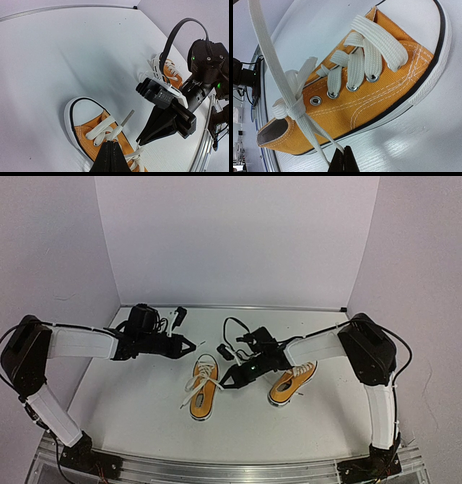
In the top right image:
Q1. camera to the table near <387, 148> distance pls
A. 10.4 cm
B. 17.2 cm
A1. A

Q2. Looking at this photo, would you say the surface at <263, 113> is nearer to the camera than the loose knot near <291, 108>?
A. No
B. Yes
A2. A

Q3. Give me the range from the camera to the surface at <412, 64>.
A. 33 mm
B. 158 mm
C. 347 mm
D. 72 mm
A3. D

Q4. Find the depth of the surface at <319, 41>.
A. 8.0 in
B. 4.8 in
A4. A

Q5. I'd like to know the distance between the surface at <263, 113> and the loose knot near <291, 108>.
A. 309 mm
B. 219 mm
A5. A

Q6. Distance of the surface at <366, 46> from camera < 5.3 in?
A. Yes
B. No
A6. A

